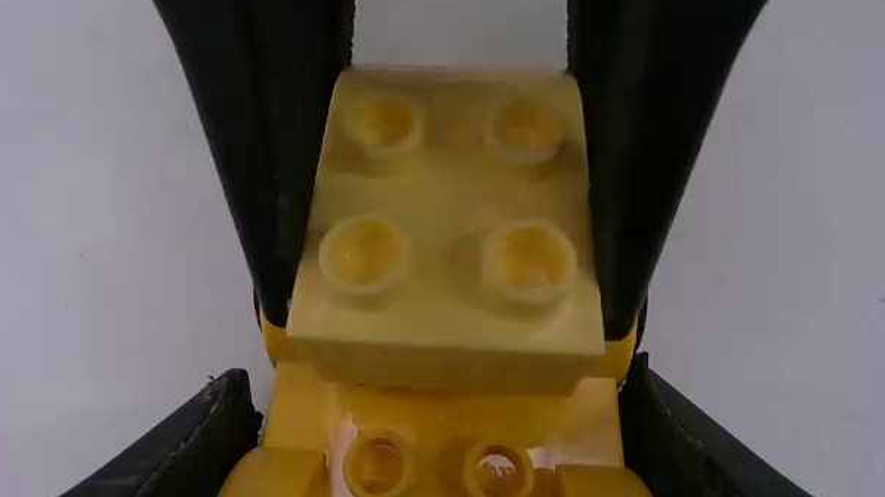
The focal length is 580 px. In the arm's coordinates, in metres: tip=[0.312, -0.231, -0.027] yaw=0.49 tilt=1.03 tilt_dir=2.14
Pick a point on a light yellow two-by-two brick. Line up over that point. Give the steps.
Light yellow two-by-two brick: pixel (446, 198)
Spot straight below the gripper: (427, 405)
Error right in the picture ≈ 0.008 m
Error up in the picture ≈ 0.015 m
Picture right, in the arm's axes = (cos(yaw), sin(yaw)) = (cos(0.49), sin(0.49)) = (0.882, 0.471)
Picture up, in the arm's axes = (-sin(yaw), cos(yaw)) = (-0.471, 0.882)
Move = error right × picture right + error up × picture up = 0.008 × (0.882, 0.471) + 0.015 × (-0.471, 0.882) = (0.000, 0.017) m
New position = tip + move = (0.312, -0.231) + (0.000, 0.017) = (0.312, -0.214) m
Distance to move = √(0.000² + 0.017²) = 0.017 m
Lined up already (within 0.02 m)? 0.017 < 0.02, so yes
